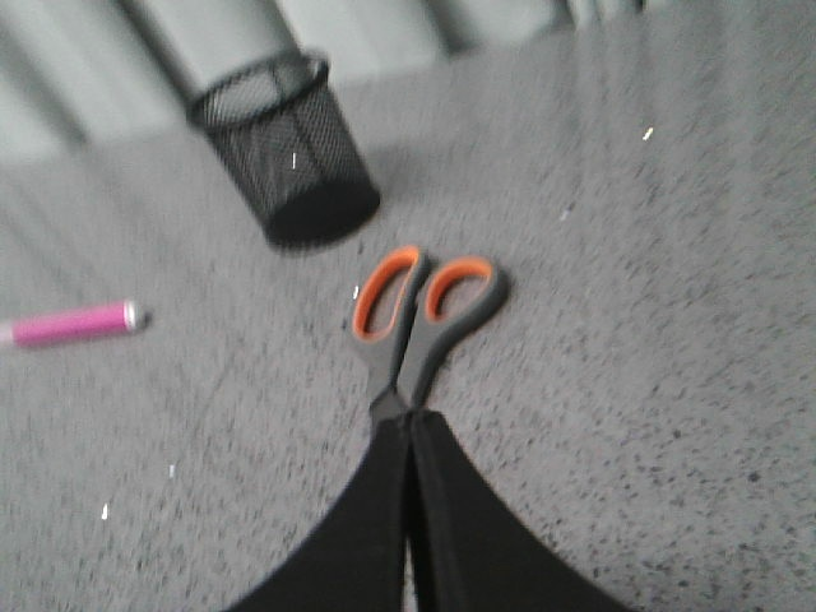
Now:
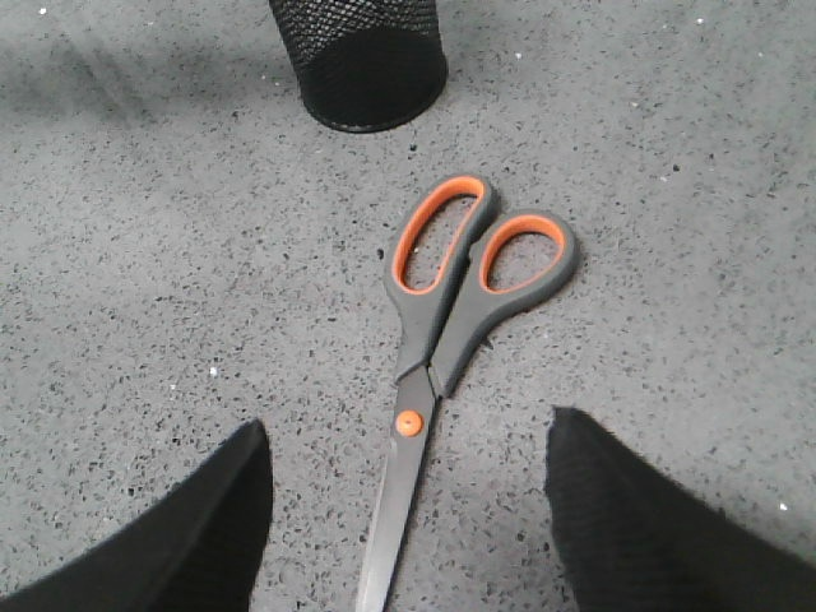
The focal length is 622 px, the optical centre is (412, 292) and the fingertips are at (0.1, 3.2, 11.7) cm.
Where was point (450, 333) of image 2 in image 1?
[408, 360]
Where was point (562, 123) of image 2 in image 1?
[476, 202]
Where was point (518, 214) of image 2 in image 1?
[449, 265]
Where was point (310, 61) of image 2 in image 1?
[269, 217]
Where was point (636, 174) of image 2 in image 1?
[541, 219]
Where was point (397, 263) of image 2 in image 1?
[356, 324]
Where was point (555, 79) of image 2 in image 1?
[465, 178]
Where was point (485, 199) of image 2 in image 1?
[419, 260]
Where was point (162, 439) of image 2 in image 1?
[165, 513]
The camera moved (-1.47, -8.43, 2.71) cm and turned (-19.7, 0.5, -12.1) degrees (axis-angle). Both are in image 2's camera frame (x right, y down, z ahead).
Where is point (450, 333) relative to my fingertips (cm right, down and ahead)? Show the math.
Match in image 1: (408, 360)
Lens distortion: small
With the camera's turn undone = (408, 360) rotated by (19.7, -0.5, 12.1) degrees = (411, 142)
Parallax in y = 142 - 333 = -191 px
Pixels from centre = 142 - 292 = -150 px
Depth = (focal length · move down - pixels from centre · move ahead) / parallax = (622 · (-8.43) - (-150) · 2.71) / (-191) = (-5243.46 - (-406.5)) / (-191) = -4836.96 / (-191) = 25.3 cm
Right of the camera = (x - centre x) · depth / focal length = (450 - 412) · 25.3 / 622 = 1.5 cm
Down from the camera = (y - centre y) · depth / focal length = (333 - 292) · 25.3 / 622 = 1.7 cm
From the fingertips = (right, down, depth) - fingertips = (1.5, 1.7, 25.3) - (0.1, 3.2, 11.7) = (1.4, -1.5, 13.6) cm
Would closing now pinch that exact spot? no
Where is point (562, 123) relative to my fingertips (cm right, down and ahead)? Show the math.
Match in image 1: (476, 202)
Lens distortion: small
With the camera's turn undone = (476, 202) rotated by (19.7, -0.5, 12.1) degrees = (521, -18)
Parallax in y = -18 - 123 = -141 px
Pixels from centre = -18 - 292 = -310 px
Depth = (focal length · move down - pixels from centre · move ahead) / parallax = (622 · (-8.43) - (-310) · 2.71) / (-141) = (-5243.46 - (-840.1)) / (-141) = -4403.36 / (-141) = 31.2 cm
Right of the camera = (x - centre x) · depth / focal length = (562 - 412) · 31.2 / 622 = 7.5 cm
Down from the camera = (y - centre y) · depth / focal length = (123 - 292) · 31.2 / 622 = -8.5 cm
From the fingertips = (right, down, depth) - fingertips = (7.5, -8.5, 31.2) - (0.1, 3.2, 11.7) = (7.4, -11.7, 19.5) cm
Would closing now pinch that exact spot? no
